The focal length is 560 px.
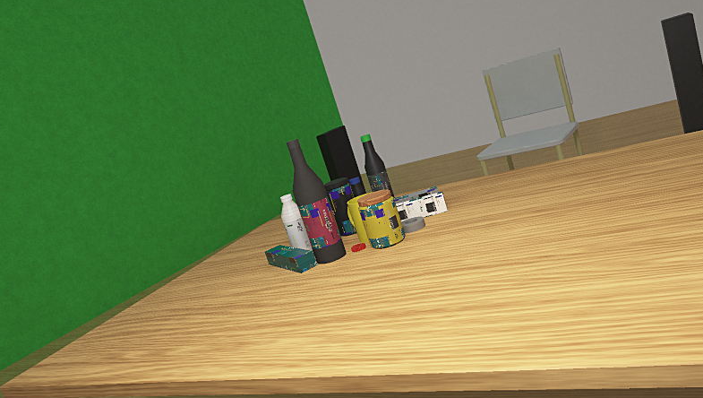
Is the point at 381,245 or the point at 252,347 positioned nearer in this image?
the point at 252,347

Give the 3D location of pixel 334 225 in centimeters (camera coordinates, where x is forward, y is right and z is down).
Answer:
(134.3, -4.1, 6.3)

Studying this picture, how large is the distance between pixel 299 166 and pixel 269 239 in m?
0.547

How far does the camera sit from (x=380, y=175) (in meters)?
1.659

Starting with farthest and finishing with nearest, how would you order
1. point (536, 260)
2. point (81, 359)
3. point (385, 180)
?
point (385, 180) > point (81, 359) > point (536, 260)

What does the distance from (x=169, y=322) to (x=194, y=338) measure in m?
0.187

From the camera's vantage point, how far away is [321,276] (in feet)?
4.121

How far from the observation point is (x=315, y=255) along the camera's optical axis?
1.355m

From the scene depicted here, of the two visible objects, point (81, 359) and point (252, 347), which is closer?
point (252, 347)

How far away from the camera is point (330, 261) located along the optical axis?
1.340 m

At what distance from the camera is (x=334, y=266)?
1.298m

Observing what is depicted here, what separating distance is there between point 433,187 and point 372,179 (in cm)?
18.9

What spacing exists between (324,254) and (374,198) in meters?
0.184

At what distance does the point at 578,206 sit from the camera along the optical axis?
1.166m

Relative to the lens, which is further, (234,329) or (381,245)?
(381,245)

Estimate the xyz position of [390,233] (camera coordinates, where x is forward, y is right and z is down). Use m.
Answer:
(1.298, 0.089, 0.080)

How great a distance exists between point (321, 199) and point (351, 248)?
14.5cm

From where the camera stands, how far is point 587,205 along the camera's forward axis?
3.781ft

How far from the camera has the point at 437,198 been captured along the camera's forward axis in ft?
4.755

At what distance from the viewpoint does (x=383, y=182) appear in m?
1.665

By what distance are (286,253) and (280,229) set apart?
517mm

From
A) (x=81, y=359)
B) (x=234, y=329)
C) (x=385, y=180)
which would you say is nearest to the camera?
(x=234, y=329)

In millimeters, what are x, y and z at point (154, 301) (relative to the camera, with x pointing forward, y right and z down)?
(1507, -529, 275)
